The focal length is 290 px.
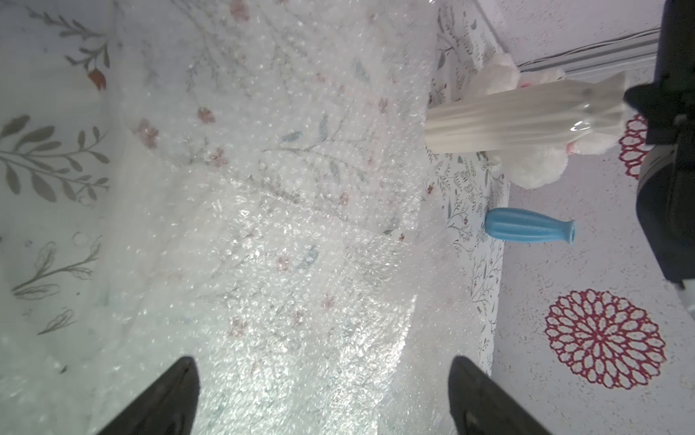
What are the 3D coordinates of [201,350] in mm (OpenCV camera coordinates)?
(-94, 80, 183)

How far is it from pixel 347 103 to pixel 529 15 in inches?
20.29

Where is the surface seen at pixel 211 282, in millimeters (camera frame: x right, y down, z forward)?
(-89, 39, 184)

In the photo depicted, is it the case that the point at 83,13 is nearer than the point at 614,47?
Yes

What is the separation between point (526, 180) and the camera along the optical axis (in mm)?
403

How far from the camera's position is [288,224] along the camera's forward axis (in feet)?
0.730

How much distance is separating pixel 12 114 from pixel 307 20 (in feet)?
0.608

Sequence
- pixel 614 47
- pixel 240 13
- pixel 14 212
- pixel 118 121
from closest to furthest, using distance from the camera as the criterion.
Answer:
1. pixel 14 212
2. pixel 118 121
3. pixel 240 13
4. pixel 614 47

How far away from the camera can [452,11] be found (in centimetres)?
39.2

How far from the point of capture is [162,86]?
15.3 cm

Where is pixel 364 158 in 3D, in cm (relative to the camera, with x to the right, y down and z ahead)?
(1.5, -5.4, 28.1)

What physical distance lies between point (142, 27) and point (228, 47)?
48 millimetres

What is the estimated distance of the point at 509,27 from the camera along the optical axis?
585 mm

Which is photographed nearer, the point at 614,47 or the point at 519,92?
the point at 519,92

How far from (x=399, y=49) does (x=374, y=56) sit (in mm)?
45

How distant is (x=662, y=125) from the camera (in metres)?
0.179

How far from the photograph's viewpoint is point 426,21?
1.122ft

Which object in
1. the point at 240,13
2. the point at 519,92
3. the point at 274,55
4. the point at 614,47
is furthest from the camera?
the point at 614,47

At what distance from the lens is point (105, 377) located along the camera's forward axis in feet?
0.481

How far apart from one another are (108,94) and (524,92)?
355mm

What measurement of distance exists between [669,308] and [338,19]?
73.6 centimetres

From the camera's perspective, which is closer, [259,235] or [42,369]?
[42,369]

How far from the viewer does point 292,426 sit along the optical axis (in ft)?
0.802
